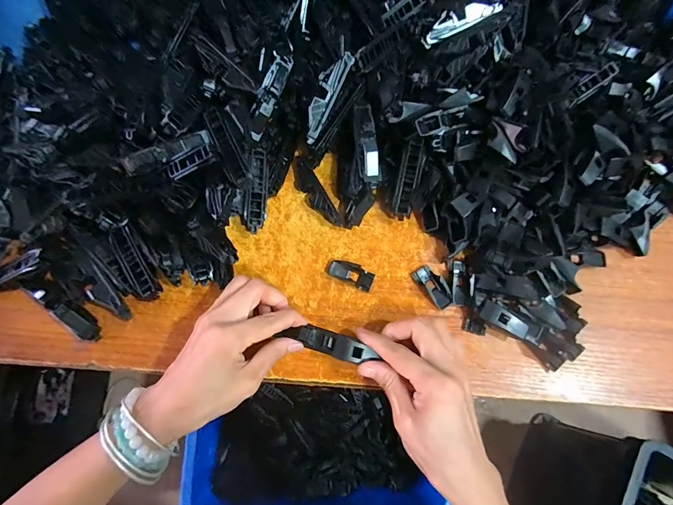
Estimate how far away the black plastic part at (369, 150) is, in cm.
31.9
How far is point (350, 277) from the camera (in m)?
0.318
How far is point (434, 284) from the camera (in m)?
0.312
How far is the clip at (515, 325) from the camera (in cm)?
30.2
